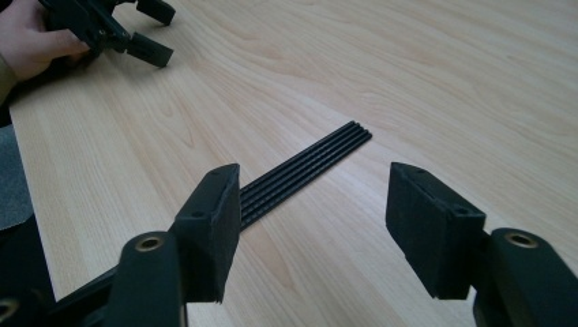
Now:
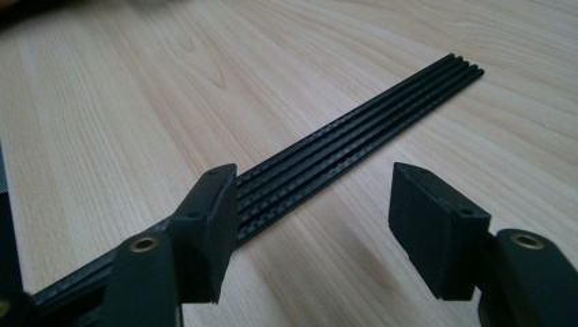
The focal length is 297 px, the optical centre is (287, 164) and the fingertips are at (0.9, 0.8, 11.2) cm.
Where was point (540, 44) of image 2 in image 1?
[415, 112]
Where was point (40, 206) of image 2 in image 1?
[61, 239]
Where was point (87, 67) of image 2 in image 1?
[91, 129]
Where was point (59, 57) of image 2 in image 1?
[69, 121]
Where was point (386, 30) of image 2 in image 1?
[313, 99]
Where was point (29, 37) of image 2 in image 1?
[44, 103]
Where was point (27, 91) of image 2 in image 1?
[46, 150]
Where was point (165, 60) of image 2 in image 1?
[149, 124]
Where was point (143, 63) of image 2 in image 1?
[133, 126]
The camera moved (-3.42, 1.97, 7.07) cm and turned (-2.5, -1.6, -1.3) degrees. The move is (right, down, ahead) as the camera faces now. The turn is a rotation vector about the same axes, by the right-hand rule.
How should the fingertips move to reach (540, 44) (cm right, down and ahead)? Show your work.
Same point in image 1: (415, 112)
Lens distortion: small
Without the rotation = (415, 112) rotated by (2.5, 1.6, 1.3) degrees = (427, 101)
Disparity in x = 427 - 540 = -113 px
Pixels from centre = 427 - 287 = 140 px
Depth = (focal length · move right - pixels from centre · move ahead) / disparity = (297 · (-3.42) - 140 · 7.07) / (-113) = (-1015.74 - 989.8) / (-113) = -2005.54 / (-113) = 17.7 cm
Right of the camera ≈ 15.2 cm
Down from the camera ≈ -7.3 cm
Offset = (right, down, depth) - fingertips = (15.2, -7.3, 17.7) - (0.9, 0.8, 11.2) = (14.3, -8.1, 6.5) cm
Would closing now pinch that exact spot? no
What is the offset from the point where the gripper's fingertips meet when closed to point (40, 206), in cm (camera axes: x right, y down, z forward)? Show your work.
Same point in image 1: (61, 239)
Lens distortion: small
Without the rotation = (61, 239) rotated by (2.5, 1.6, 1.3) degrees = (74, 219)
Disparity in x = 74 - 40 = 34 px
Pixels from centre = 74 - 287 = -213 px
Depth = (focal length · move right - pixels from centre · move ahead) / disparity = (297 · (-3.42) - (-213) · 7.07) / 34 = (-1015.74 - (-1505.91)) / 34 = 490.17 / 34 = 14.4 cm
Right of the camera ≈ -12.2 cm
Down from the camera ≈ 2.1 cm
Offset = (right, down, depth) - fingertips = (-12.2, 2.1, 14.4) - (0.9, 0.8, 11.2) = (-13.1, 1.3, 3.2) cm
Would closing now pinch that exact spot? no
